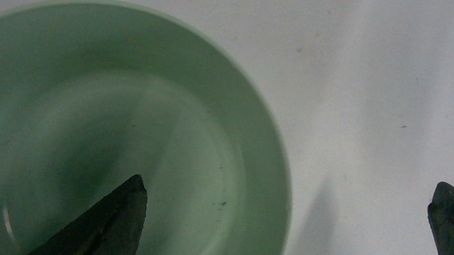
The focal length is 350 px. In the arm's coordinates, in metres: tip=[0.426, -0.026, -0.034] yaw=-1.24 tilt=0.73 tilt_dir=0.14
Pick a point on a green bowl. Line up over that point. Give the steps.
Green bowl: pixel (131, 130)
Going straight down, the gripper lands at: (261, 186)
Error right in the image ≈ -0.053 m
Error up in the image ≈ 0.020 m
Image right, in the arm's axes = (cos(yaw), sin(yaw)) = (cos(-1.24), sin(-1.24)) = (0.325, -0.946)
Image up, in the arm's axes = (-sin(yaw), cos(yaw)) = (0.946, 0.325)
Move = error right · image right + error up · image up = -0.053 · (0.325, -0.946) + 0.020 · (0.946, 0.325) = (0.002, 0.057) m
Target = tip + move = (0.426, -0.026) + (0.002, 0.057) = (0.428, 0.031) m
Length of the move = √(0.002² + 0.057²) = 0.057 m
Lined up already (within 0.02 m)? 0.057 ≥ 0.02, so no
